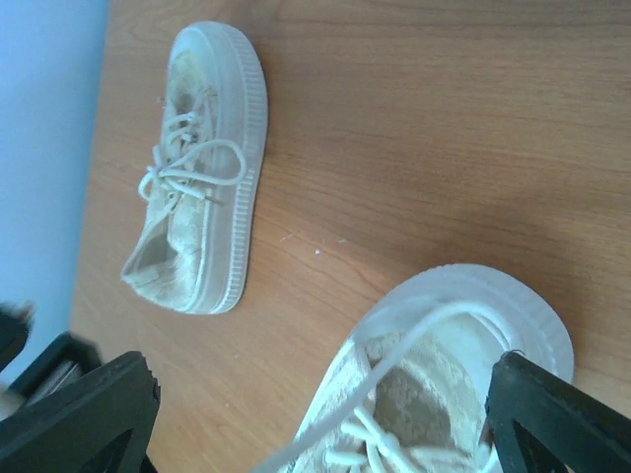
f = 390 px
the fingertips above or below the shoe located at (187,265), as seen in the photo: Below.
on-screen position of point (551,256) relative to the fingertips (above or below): Above.
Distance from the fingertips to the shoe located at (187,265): 238 millimetres.
